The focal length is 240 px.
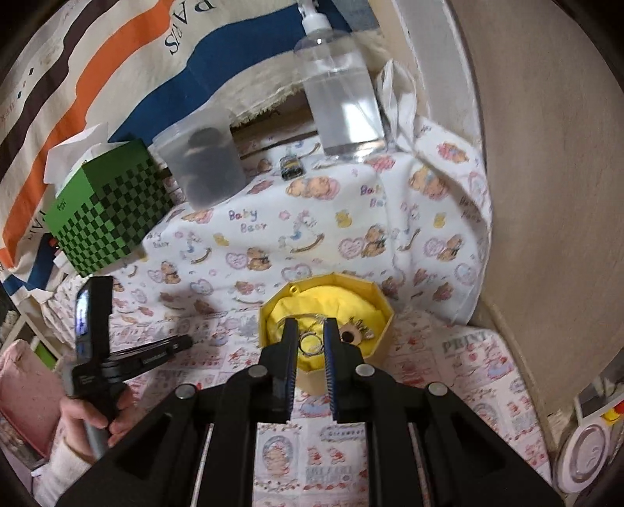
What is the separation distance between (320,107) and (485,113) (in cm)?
16.2

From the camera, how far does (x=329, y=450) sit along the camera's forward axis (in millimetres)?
143

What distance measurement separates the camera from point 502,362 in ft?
0.515

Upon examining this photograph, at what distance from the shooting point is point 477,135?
0.563ft

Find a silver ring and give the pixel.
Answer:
[311,344]

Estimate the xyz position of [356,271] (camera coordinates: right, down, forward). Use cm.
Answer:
(5.1, 1.0, 26.2)

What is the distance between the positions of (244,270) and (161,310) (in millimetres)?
184

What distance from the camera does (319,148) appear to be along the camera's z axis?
280 mm

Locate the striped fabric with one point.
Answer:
(117,59)

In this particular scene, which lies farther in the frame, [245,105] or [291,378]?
[245,105]

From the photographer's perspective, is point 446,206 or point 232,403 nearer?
point 232,403

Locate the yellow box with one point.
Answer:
(327, 317)

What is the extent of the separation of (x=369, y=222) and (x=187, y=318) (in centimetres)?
29.3

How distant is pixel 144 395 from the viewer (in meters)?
0.220

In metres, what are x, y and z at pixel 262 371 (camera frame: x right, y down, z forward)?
(-0.017, 0.039, 0.078)

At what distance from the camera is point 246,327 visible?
282mm

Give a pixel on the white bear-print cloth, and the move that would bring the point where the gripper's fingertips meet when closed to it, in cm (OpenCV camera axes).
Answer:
(312,234), offset (0.1, -6.4, 10.3)

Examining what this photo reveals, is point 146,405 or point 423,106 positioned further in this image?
point 423,106

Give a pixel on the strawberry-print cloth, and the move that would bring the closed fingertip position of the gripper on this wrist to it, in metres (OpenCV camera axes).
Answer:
(460, 351), offset (0.143, 0.048, 0.055)

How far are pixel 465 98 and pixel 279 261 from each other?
0.900ft

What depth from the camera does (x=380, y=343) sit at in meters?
0.171

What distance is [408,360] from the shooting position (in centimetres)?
19.6
